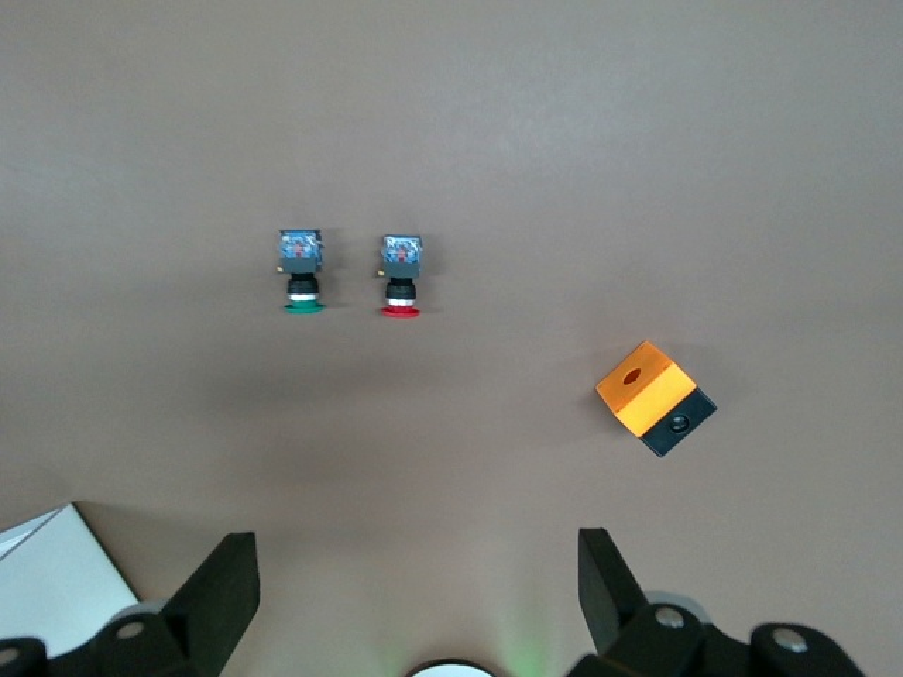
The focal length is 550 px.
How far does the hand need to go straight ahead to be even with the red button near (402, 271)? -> 35.9 cm.
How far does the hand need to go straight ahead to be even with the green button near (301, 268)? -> 35.9 cm.
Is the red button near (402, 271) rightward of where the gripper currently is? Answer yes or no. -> No.
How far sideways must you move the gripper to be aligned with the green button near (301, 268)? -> Left by 12.9 cm.
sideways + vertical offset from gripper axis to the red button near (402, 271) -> Left by 3.4 cm, then up by 8.3 cm.
